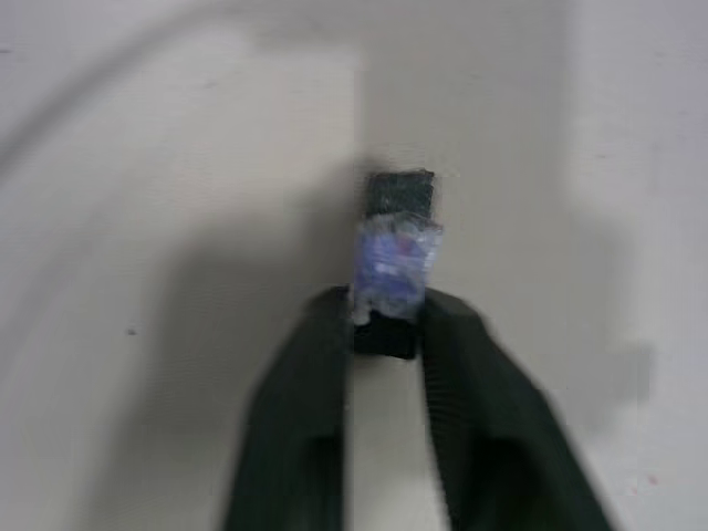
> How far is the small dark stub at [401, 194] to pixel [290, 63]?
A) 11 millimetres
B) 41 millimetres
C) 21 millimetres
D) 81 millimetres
B) 41 millimetres
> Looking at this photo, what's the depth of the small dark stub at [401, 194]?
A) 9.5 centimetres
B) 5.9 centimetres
A) 9.5 centimetres
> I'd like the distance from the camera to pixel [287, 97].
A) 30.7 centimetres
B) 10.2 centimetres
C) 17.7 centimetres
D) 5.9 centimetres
B) 10.2 centimetres
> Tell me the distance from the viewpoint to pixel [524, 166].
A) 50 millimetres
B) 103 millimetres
B) 103 millimetres
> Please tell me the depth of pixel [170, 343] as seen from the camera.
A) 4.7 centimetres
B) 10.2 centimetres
B) 10.2 centimetres
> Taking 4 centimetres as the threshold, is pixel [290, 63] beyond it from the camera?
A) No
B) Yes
B) Yes
